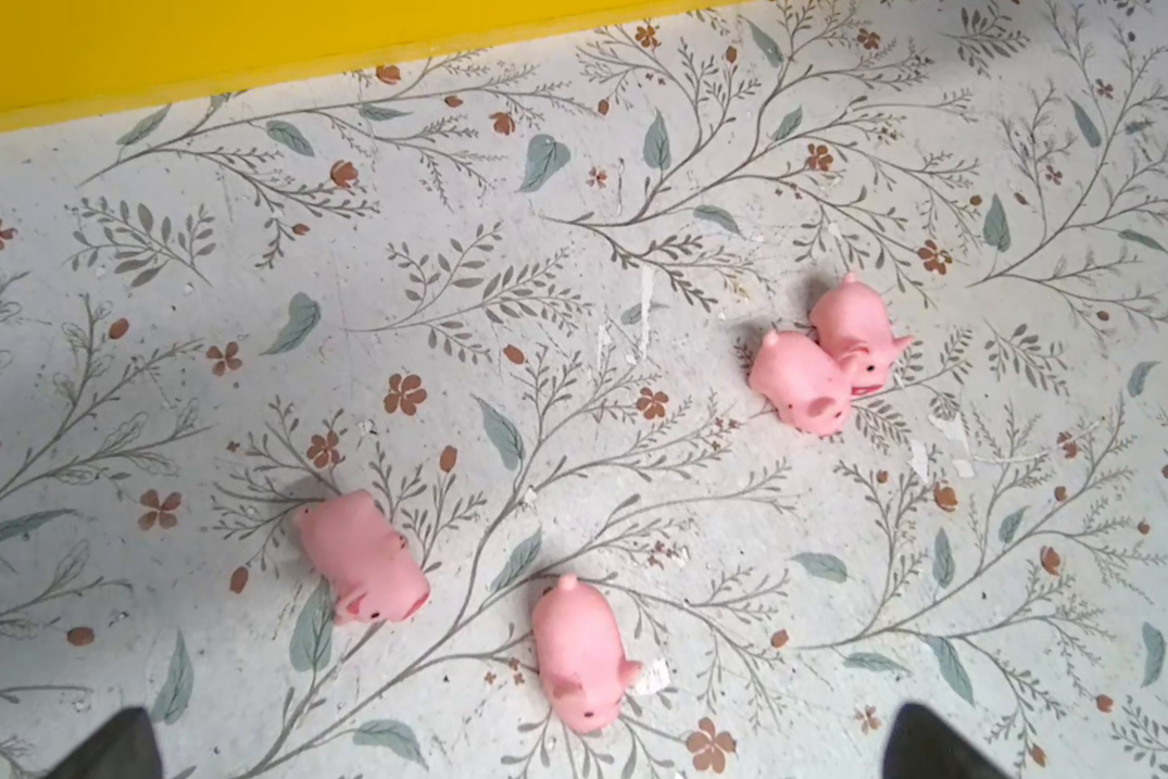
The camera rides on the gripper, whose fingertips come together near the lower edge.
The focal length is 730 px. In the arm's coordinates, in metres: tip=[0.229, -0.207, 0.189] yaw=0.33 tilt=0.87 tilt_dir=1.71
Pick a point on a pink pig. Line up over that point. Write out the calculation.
Pink pig: at (356, 550)
Spot straight below the gripper: (400, 687)
Gap right in the image ~ -0.019 m
Gap up in the image ~ 0.039 m
Image right, in the arm's axes = (cos(yaw), sin(yaw)) = (cos(0.33), sin(0.33)) = (0.946, 0.324)
Image up, in the arm's axes = (-sin(yaw), cos(yaw)) = (-0.324, 0.946)
Move = gap right * image right + gap up * image up = -0.019 * (0.946, 0.324) + 0.039 * (-0.324, 0.946) = (-0.031, 0.031) m
Target = tip + move = (0.229, -0.207) + (-0.031, 0.031) = (0.198, -0.176) m
Length of the move = sqrt((-0.031)**2 + 0.031**2) = 0.044 m
Already lined up (within 0.02 m)? 0.044 >= 0.02, so no
